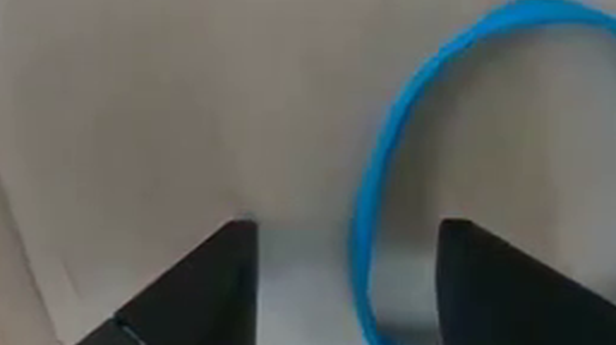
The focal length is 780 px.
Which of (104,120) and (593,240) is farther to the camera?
(593,240)

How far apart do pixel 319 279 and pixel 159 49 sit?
0.135ft

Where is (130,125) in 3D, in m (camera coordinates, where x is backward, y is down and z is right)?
(-0.102, -0.006, -0.023)

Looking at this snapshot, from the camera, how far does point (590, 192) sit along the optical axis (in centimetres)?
11.9

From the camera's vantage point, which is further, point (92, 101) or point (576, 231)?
point (576, 231)

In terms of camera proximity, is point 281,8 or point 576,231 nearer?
point 281,8

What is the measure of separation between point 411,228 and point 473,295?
0.03 metres

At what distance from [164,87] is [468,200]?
0.05m

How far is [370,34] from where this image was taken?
0.10 meters

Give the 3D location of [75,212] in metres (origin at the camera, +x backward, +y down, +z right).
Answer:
(-0.105, 0.005, -0.031)

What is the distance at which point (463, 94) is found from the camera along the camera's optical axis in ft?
0.36

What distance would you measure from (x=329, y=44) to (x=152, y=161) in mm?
29

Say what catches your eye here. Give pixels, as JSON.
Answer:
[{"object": "blue band", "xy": [538, 178]}]

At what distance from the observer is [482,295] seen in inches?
3.46

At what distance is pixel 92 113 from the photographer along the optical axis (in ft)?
0.33

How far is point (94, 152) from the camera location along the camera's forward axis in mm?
102

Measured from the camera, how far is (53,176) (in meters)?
0.10

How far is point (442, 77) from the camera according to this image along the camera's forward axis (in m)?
0.11
